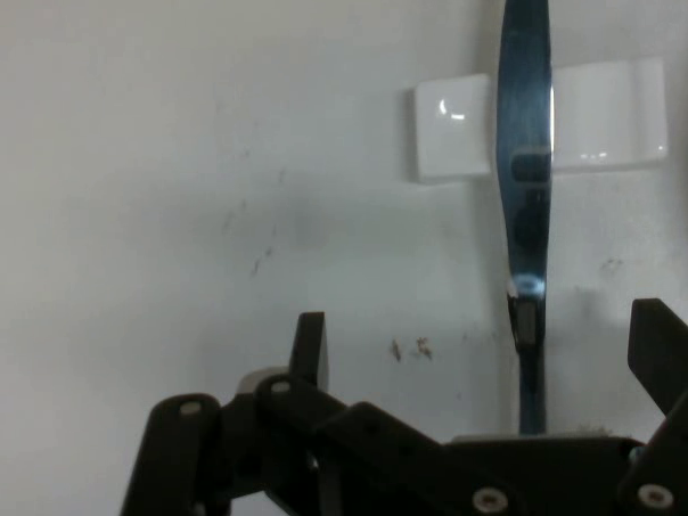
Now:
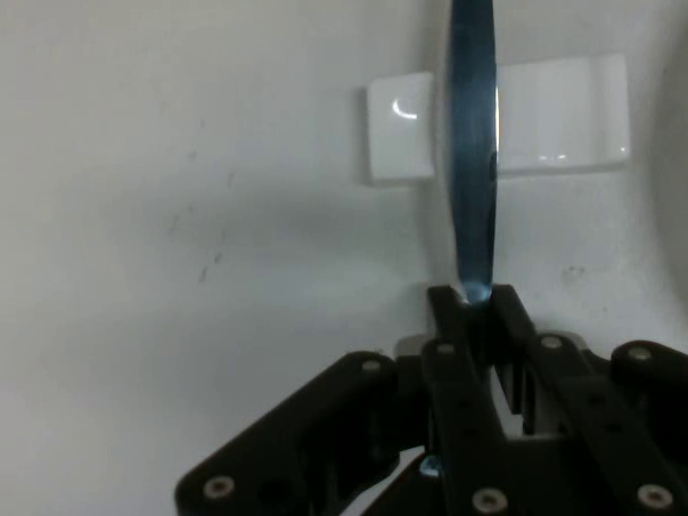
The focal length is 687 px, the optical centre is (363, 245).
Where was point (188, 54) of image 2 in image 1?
[244, 59]
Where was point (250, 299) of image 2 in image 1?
[301, 290]
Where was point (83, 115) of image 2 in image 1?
[144, 117]
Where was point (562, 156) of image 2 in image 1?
[602, 154]
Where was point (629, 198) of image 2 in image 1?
[666, 195]
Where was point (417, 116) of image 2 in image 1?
[465, 117]
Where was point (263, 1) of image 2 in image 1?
[315, 10]
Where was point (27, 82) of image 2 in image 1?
[91, 86]
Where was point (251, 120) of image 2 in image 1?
[303, 121]
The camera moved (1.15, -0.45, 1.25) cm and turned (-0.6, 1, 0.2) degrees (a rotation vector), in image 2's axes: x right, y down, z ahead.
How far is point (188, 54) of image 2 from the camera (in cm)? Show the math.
In image 1: (244, 59)
Lens distortion: small
Corrected for the turn = (244, 59) rotated by (0.6, -1, -0.2) degrees = (231, 51)
Parallax in x = 231 - 188 = 43 px
Pixels from centre = 231 - 363 = -132 px
Depth = (focal length * move right - pixels from centre * move ahead) / parallax = (687 * 1.15 - (-132) * 1.25) / 43 = (790.05 - (-165)) / 43 = 955.05 / 43 = 22.2 cm
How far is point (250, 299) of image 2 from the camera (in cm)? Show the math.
In image 1: (301, 290)
Lens distortion: small
Corrected for the turn = (301, 290) rotated by (0.6, -1, -0.2) degrees = (289, 283)
Parallax in x = 289 - 250 = 39 px
Pixels from centre = 289 - 363 = -74 px
Depth = (focal length * move right - pixels from centre * move ahead) / parallax = (687 * 1.15 - (-74) * 1.25) / 39 = (790.05 - (-92.5)) / 39 = 882.55 / 39 = 22.6 cm
